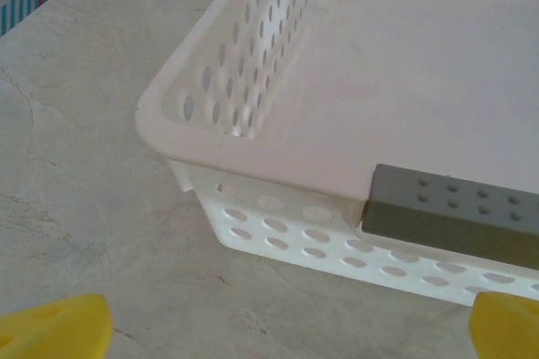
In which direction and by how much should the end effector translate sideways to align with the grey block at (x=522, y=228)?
5.1 cm right, approximately.
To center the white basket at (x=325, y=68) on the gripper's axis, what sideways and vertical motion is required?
Shift 2.5 cm right and 3.3 cm up.
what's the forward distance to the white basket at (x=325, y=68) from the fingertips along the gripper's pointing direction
Approx. 17.3 cm.
